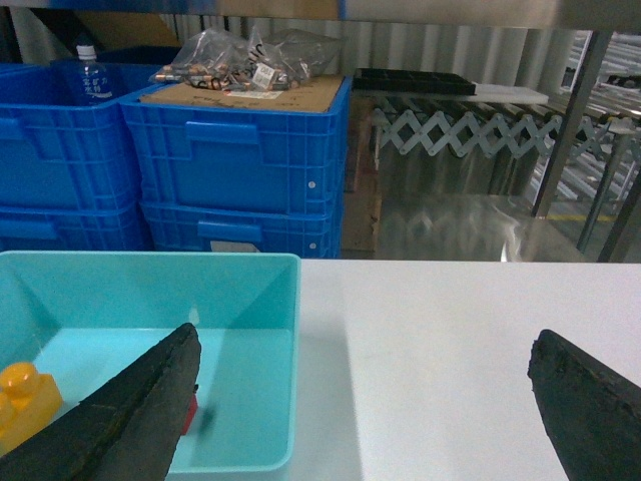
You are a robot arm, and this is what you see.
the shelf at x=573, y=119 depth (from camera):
1221 mm.
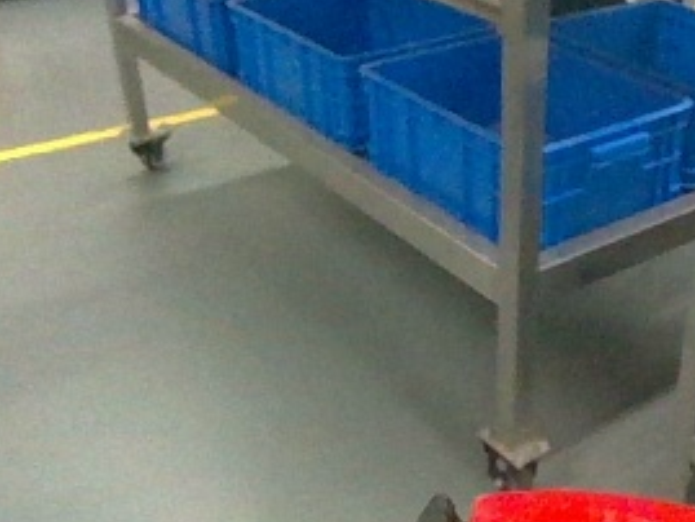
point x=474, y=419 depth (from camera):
1722 mm.
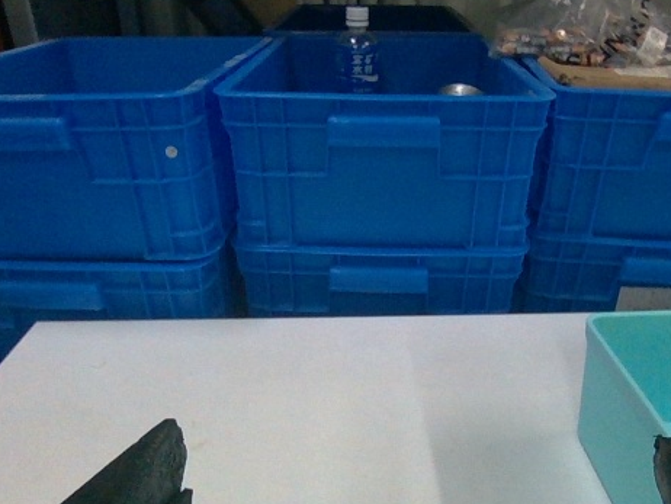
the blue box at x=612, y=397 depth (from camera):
354 mm.
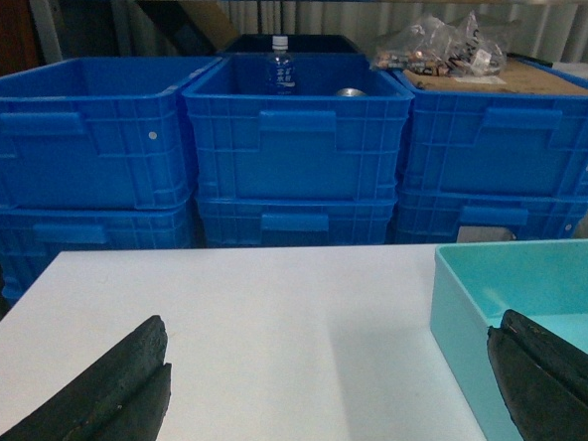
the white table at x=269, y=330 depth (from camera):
448 mm.
